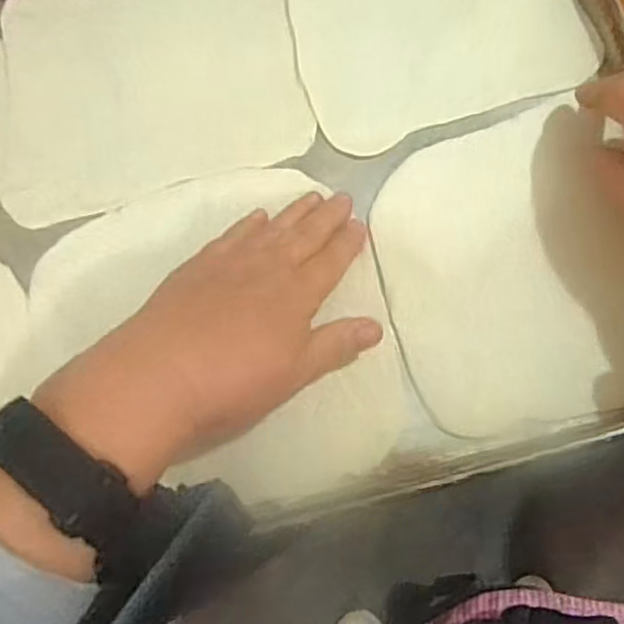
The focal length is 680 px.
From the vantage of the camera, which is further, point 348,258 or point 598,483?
point 598,483

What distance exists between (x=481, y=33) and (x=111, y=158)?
25.0 centimetres

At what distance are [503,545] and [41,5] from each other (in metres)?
1.083

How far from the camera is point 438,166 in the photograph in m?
0.414

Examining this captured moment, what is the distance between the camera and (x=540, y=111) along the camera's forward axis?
407 mm

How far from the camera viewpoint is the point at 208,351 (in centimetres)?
30.9

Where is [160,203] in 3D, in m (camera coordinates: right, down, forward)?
(-0.088, -0.066, 0.427)

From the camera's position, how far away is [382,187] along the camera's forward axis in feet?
1.355

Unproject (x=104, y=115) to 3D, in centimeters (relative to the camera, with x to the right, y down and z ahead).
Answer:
(-12.7, -12.4, 45.0)

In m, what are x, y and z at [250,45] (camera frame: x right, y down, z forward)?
(-0.038, -0.176, 0.455)

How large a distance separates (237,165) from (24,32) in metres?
0.183

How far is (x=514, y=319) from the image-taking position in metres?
0.381

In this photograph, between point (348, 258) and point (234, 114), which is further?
point (234, 114)

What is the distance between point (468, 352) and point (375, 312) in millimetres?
58

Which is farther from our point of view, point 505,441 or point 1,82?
point 1,82

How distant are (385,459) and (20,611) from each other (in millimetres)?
178

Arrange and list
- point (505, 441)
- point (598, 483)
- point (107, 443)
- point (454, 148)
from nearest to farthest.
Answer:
point (107, 443) → point (505, 441) → point (454, 148) → point (598, 483)

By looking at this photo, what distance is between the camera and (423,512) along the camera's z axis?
48.35 inches

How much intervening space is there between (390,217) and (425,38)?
0.134 meters

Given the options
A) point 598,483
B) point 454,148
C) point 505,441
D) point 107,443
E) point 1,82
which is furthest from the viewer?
point 598,483

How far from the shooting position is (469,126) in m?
0.418

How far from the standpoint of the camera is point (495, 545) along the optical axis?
3.939 ft

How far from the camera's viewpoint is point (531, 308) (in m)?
0.379
